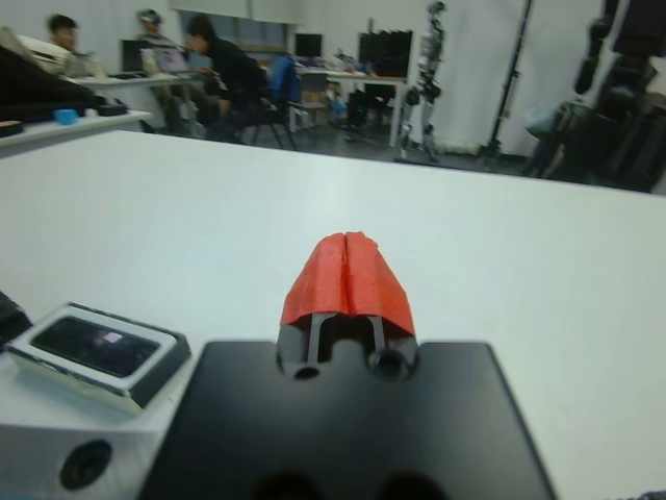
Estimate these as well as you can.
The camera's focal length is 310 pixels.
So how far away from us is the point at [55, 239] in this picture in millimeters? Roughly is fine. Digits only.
352

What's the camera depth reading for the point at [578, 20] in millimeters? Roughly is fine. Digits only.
2426

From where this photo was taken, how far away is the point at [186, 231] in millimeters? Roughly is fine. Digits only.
380

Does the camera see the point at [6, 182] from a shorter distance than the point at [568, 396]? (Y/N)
N

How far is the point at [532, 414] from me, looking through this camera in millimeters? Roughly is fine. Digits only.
184

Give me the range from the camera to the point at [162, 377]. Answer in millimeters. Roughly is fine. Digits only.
193

